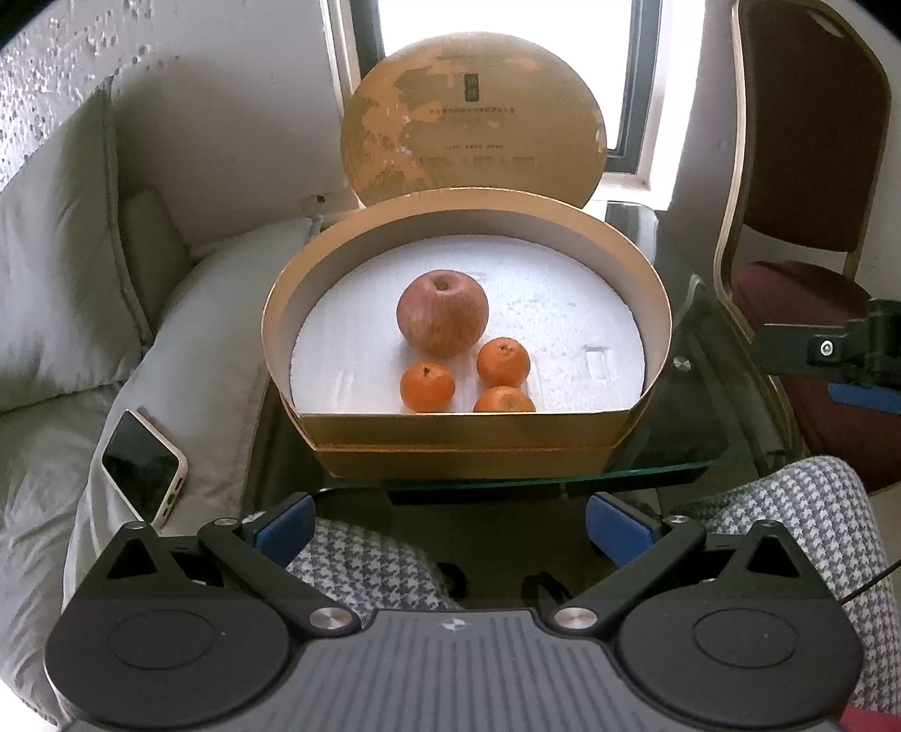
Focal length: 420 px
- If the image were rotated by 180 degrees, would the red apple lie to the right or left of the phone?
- left
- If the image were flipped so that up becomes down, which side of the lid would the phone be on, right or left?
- left
